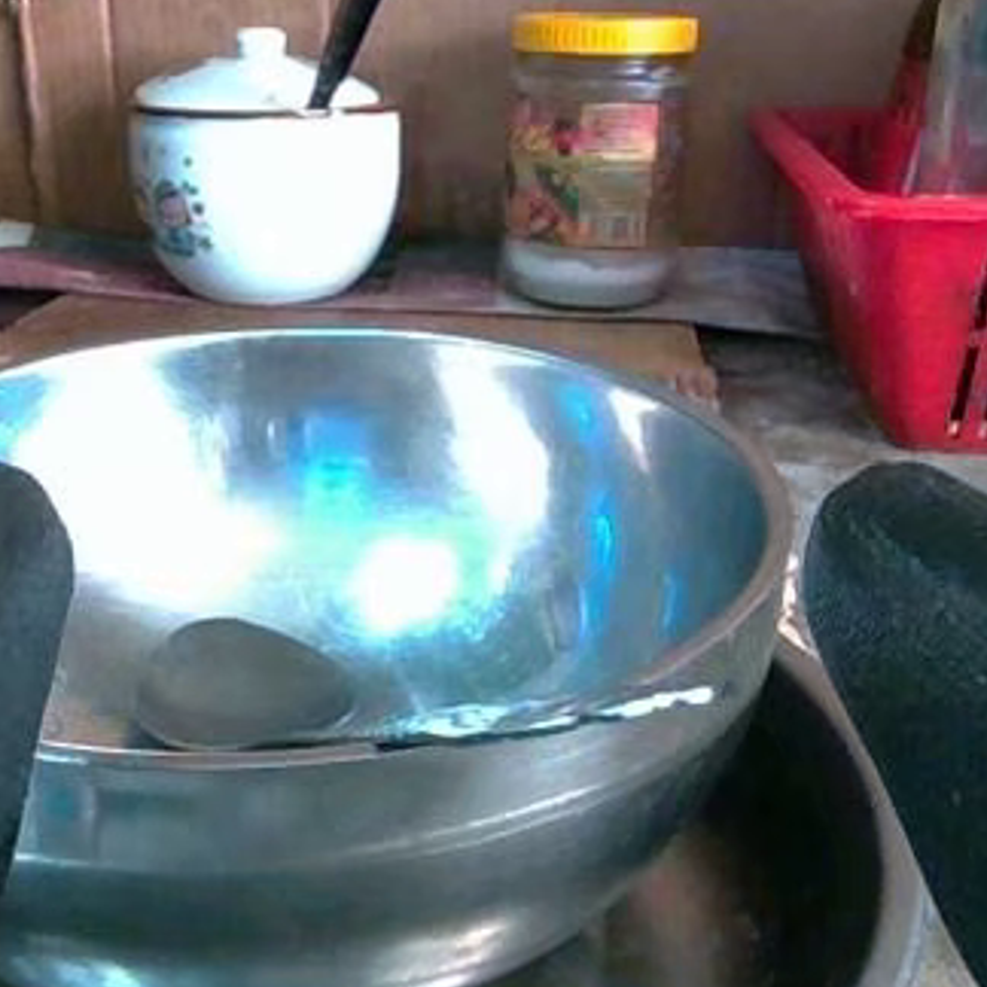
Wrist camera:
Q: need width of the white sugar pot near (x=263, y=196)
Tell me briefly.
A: About 11.1 cm across.
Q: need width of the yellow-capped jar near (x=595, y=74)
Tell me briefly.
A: About 6.8 cm across.
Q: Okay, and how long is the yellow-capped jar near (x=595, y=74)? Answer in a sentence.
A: I'd guess 11.5 cm.
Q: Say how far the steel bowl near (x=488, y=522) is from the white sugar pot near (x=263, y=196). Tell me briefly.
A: Estimated: 29.8 cm.
